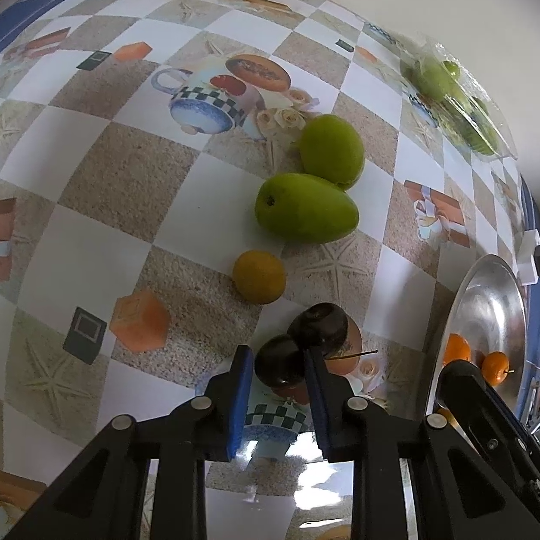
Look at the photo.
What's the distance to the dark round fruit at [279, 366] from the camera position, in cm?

Roughly 12.2 centimetres.

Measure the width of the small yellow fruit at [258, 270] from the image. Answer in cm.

Roughly 2.5 centimetres.

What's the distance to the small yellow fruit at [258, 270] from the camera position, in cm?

Roughly 12.1 centimetres.

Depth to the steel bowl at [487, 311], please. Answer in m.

Roughly 0.223 metres.

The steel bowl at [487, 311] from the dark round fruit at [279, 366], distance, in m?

Roughly 0.254 metres.

